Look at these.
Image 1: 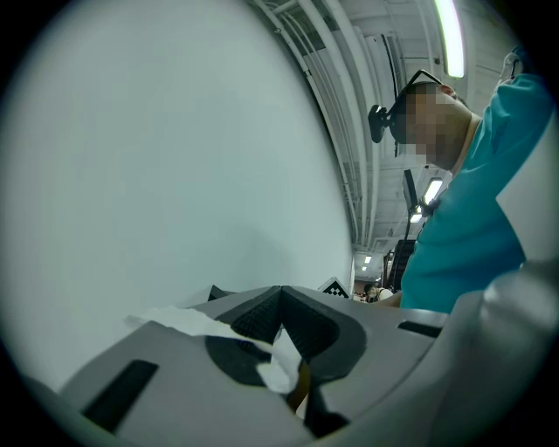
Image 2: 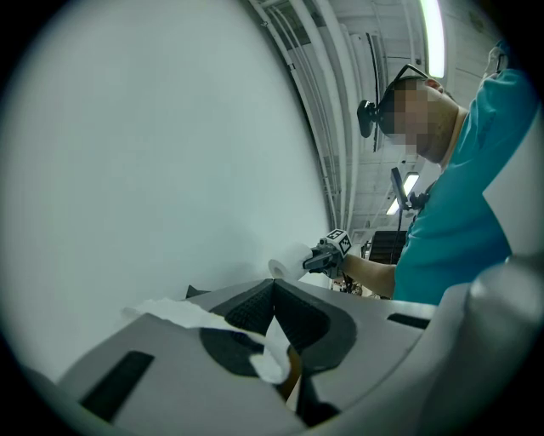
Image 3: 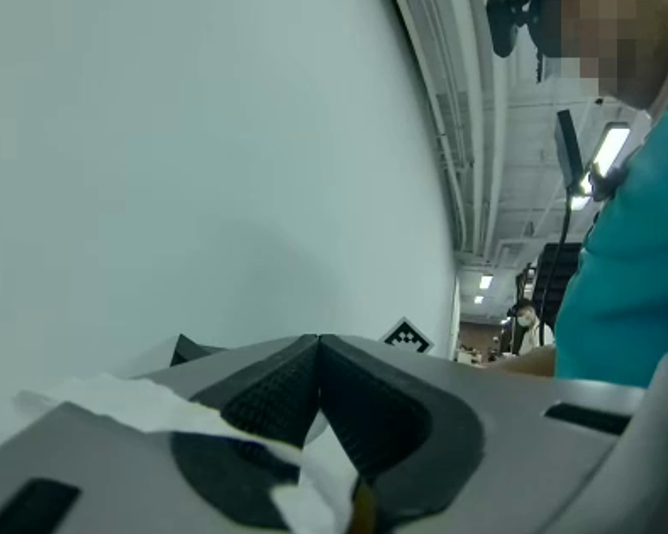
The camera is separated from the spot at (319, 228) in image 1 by 36 inches.
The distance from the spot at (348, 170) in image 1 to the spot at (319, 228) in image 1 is 46 inches.
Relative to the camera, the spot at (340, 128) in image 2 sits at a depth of 40 inches.
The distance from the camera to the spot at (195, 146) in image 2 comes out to 9 inches.
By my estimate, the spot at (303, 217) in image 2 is 36 inches from the camera.
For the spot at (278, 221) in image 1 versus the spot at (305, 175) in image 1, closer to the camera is the spot at (278, 221) in image 1.
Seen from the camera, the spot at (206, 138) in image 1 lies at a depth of 10 inches.
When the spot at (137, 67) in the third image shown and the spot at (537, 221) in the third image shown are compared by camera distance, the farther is the spot at (537, 221) in the third image shown.
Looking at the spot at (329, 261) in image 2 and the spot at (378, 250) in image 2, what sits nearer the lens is the spot at (329, 261) in image 2.
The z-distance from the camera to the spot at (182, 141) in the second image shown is 8 inches.
